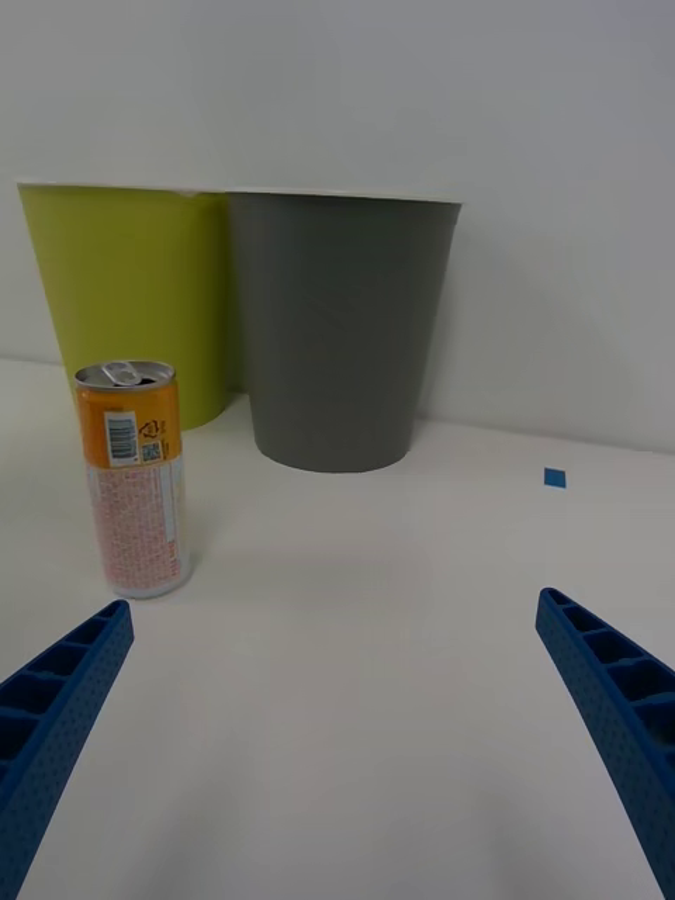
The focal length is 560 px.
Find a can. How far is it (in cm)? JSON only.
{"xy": [130, 426], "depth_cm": 28.2}
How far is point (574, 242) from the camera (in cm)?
52.5
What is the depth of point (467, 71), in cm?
49.4
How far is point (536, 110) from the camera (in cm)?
49.0
